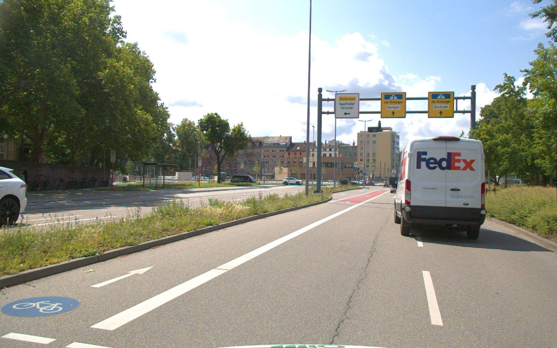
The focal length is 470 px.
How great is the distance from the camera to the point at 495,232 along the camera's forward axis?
45.3 ft

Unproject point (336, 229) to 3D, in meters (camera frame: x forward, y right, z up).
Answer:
(13.07, 1.51, -1.55)

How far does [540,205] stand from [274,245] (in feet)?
32.2

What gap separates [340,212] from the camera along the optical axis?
19.5 metres

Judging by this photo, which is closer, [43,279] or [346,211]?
[43,279]

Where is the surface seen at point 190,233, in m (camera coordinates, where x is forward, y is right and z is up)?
(10.51, -2.08, -1.32)

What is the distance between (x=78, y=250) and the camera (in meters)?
7.63

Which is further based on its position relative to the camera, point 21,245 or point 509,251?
point 509,251

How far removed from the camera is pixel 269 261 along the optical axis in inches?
317

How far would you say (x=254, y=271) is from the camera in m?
7.14

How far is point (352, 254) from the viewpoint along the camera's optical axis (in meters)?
8.99

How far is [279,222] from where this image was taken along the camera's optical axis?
14.3 meters

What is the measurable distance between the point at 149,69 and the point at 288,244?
5429 cm

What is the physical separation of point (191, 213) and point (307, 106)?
691 inches

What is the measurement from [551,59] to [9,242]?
41.1 ft

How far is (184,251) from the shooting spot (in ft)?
28.3

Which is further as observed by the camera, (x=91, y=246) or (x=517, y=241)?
(x=517, y=241)

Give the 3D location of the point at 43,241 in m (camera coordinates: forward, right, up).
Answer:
(7.62, -3.90, -1.08)

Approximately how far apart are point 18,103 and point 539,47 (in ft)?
111

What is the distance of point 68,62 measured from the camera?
3204 cm

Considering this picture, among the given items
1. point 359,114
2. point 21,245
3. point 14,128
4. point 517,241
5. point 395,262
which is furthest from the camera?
point 14,128

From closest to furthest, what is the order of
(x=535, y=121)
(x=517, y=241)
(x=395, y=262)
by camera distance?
(x=395, y=262) < (x=517, y=241) < (x=535, y=121)

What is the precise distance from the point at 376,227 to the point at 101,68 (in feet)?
81.1
